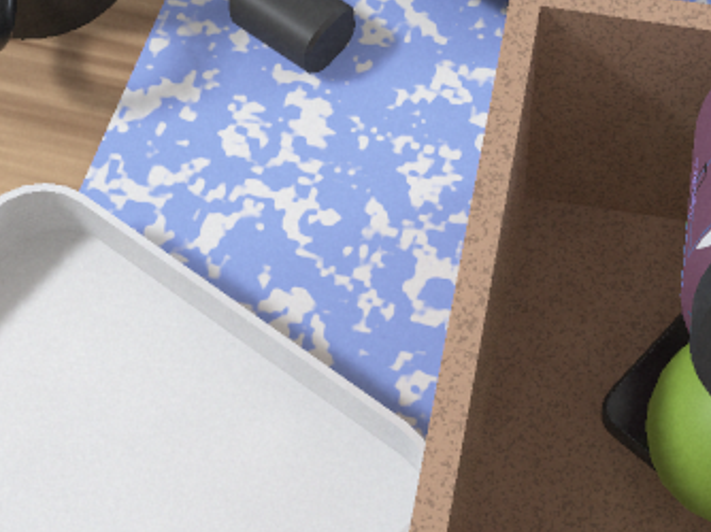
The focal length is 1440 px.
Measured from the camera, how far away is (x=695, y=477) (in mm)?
431

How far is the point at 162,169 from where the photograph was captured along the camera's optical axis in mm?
561

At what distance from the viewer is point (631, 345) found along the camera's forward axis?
1.682ft

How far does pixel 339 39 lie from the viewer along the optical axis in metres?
0.571

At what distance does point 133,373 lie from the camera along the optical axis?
52.0cm

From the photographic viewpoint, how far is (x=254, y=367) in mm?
518

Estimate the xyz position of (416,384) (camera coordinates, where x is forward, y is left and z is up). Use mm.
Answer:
(515, -22, -42)

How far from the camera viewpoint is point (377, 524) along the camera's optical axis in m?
0.489

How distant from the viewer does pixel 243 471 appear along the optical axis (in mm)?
501

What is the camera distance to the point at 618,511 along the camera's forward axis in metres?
0.485
